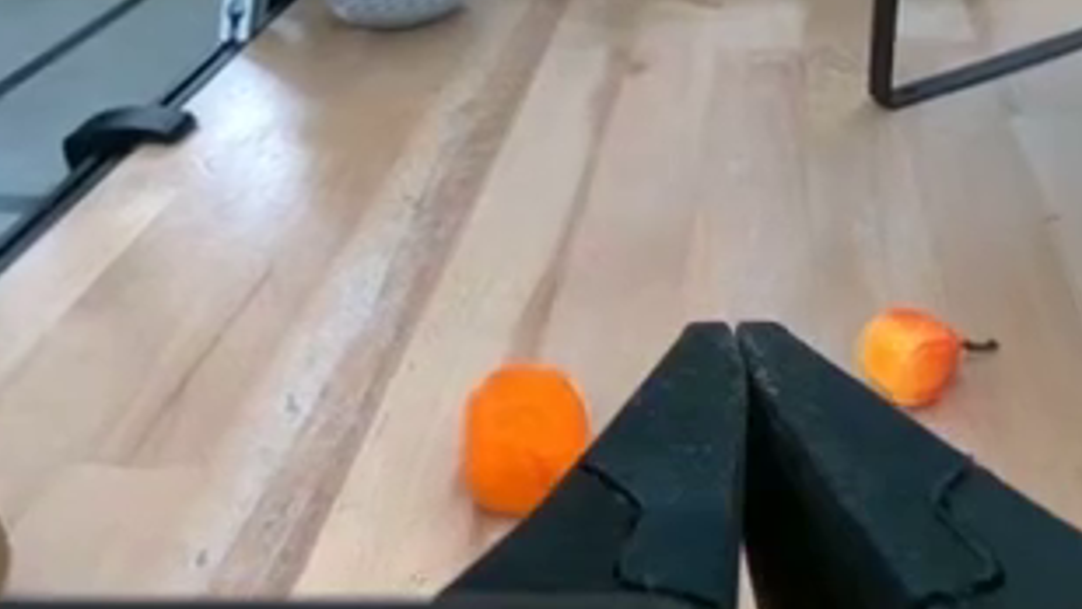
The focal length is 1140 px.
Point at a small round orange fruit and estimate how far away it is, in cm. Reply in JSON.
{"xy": [912, 348], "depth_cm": 34.6}
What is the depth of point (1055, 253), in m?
0.42
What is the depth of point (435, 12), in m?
0.67
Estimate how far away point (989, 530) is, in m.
0.07
